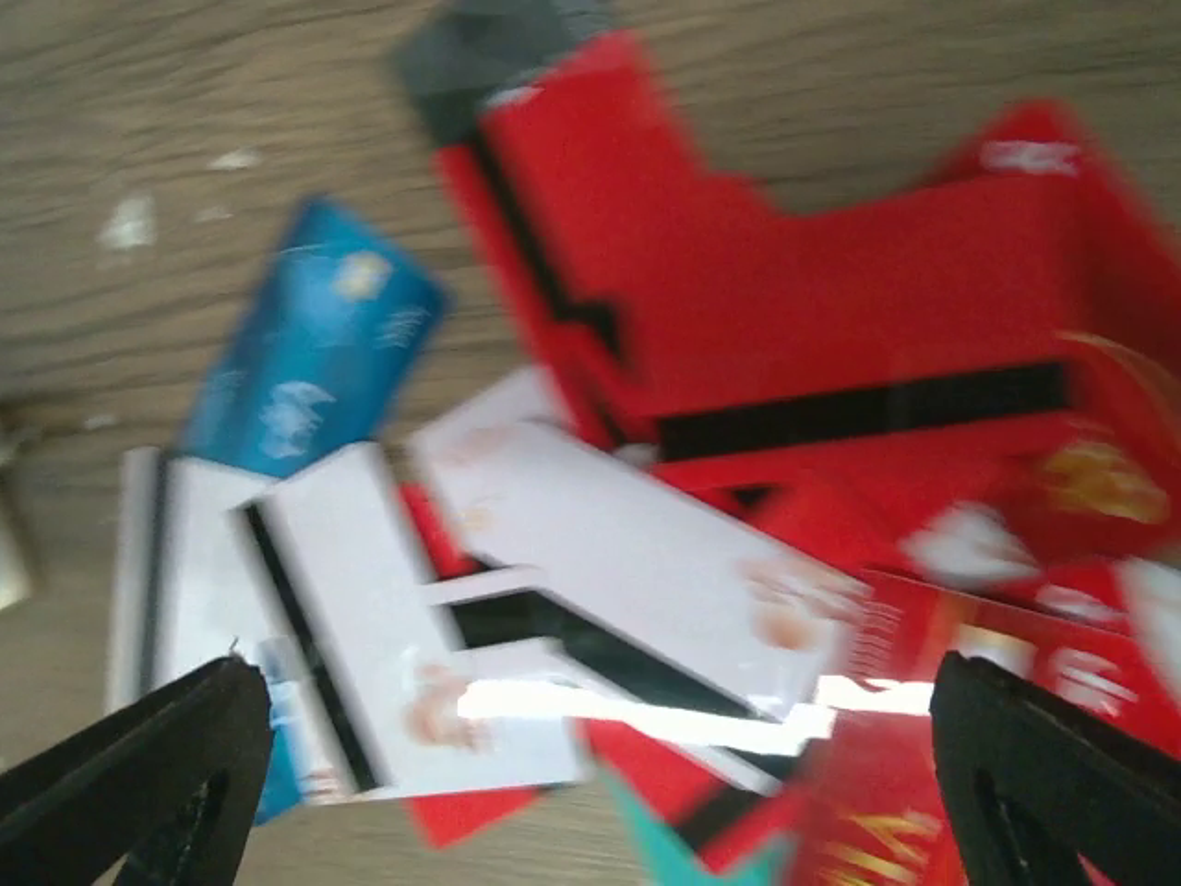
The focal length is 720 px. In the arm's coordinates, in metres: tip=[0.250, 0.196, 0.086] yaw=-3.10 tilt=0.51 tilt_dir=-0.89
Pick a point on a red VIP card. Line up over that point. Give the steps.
Red VIP card: pixel (875, 826)
Going straight down, the gripper lands at: (697, 584)
Gap right in the picture ≈ 0.039 m
Gap up in the picture ≈ -0.051 m
Picture right, in the arm's axes = (cos(yaw), sin(yaw)) = (cos(-3.10), sin(-3.10)) = (-0.999, -0.042)
Picture up, in the arm's axes = (-sin(yaw), cos(yaw)) = (0.042, -0.999)
Move = gap right × picture right + gap up × picture up = 0.039 × (-0.999, -0.042) + (-0.051) × (0.042, -0.999) = (-0.041, 0.049) m
Goal = tip + move = (0.250, 0.196) + (-0.041, 0.049) = (0.209, 0.245) m
Distance to move = √((-0.041)² + 0.049²) = 0.064 m
Lined up before the move (within 0.02 m)? 0.064 ≥ 0.02, so no
